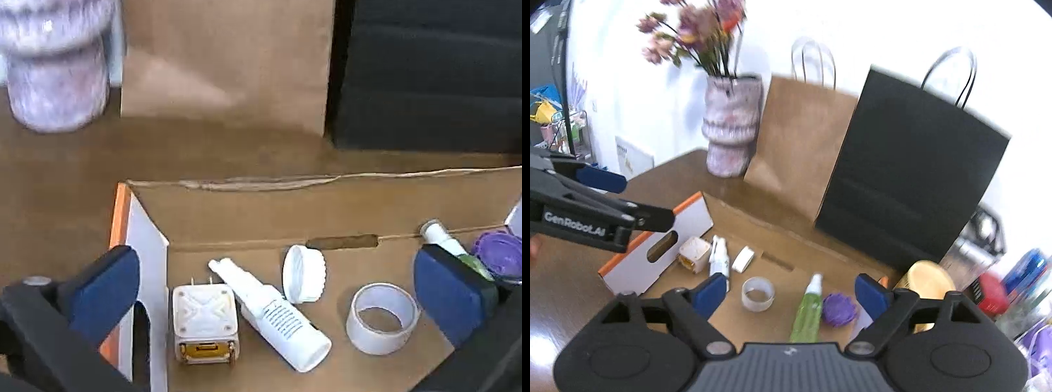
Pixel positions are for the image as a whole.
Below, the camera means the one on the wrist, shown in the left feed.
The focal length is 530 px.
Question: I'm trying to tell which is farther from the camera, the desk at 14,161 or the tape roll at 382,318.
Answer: The desk, I'd say.

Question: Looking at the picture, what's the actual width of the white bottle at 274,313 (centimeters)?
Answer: That'd be about 2.8 cm.

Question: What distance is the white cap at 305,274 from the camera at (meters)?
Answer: 0.333 m from the camera.

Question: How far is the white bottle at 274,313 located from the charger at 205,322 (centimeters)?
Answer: That's roughly 4.5 cm.

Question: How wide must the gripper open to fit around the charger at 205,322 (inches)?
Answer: Maybe 1.5 in.

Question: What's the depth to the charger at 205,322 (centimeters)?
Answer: About 30.1 cm.

